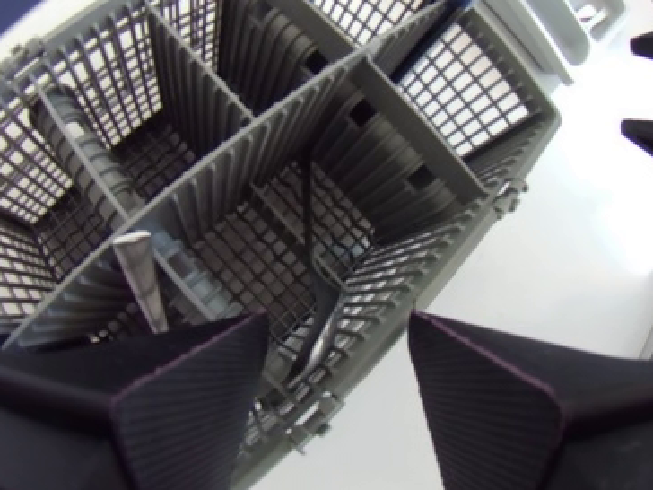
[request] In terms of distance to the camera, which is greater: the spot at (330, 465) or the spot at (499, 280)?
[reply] The spot at (499, 280).
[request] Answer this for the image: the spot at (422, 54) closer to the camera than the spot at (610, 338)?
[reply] Yep.
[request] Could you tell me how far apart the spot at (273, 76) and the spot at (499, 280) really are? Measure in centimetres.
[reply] 20.4 cm.
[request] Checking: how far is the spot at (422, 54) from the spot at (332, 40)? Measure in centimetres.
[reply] 4.7 cm.
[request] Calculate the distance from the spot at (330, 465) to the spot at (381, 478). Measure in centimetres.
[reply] 3.6 cm.
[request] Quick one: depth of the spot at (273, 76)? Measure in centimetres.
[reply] 18.1 cm.
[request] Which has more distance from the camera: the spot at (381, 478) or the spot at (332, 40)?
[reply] The spot at (381, 478).
